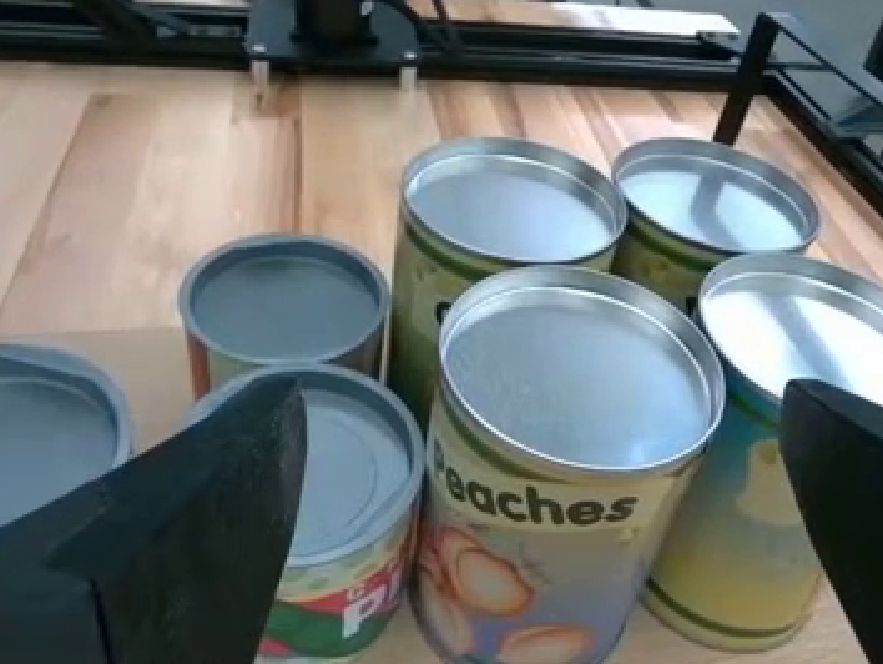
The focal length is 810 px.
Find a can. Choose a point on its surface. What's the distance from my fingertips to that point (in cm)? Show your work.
Where the fingertips would meet: at (558, 407), depth ≈ 10.9 cm
Can: at (582, 378), depth ≈ 18.9 cm
Forward = object depth - fingertip depth = 18.9 - 10.9 = 8.0 cm
Right of the fingertips ≈ 1.3 cm
Down from the fingertips ≈ 0.7 cm
Total distance = √(forward² + right² + down²) = √(8.0² + 1.3² + 0.7²) = 8.1 cm
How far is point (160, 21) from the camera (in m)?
0.580
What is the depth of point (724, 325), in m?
0.210
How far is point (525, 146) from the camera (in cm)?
26.6
